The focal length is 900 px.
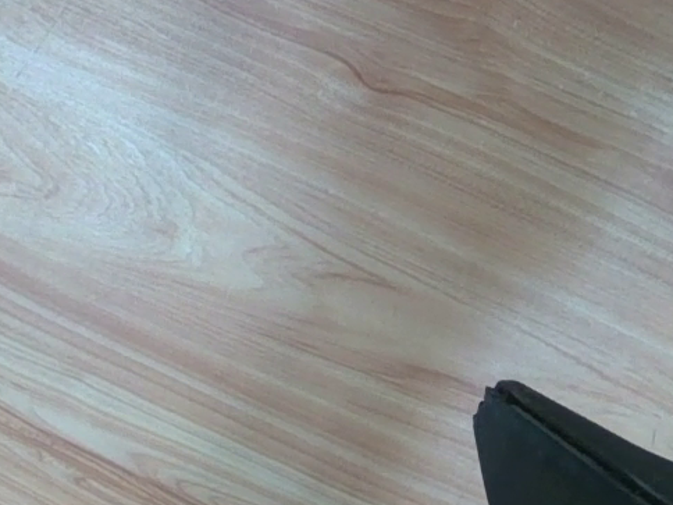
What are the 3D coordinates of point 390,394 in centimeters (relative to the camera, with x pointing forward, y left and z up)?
(33.1, -1.8, -5.2)

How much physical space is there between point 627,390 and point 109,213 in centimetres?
19.5

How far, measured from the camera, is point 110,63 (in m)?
0.319

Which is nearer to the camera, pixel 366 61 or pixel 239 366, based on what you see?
pixel 366 61

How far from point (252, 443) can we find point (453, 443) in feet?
0.250

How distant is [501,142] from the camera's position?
30.5cm

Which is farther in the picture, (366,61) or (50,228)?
(50,228)

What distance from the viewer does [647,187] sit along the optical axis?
301 millimetres

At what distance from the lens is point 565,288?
312mm

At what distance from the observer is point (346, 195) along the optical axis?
317 millimetres

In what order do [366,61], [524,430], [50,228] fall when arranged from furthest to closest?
[50,228] > [366,61] > [524,430]

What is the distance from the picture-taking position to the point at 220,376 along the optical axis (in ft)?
1.118

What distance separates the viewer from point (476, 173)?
1.012 feet

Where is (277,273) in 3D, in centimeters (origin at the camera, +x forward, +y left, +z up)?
(32.8, 2.3, -0.8)

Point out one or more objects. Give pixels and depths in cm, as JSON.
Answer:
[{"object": "wooden table", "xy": [282, 106], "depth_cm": 31.3}]

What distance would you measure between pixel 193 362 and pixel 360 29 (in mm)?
137

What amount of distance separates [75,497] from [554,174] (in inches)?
9.01

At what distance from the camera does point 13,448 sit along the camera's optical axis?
0.364m
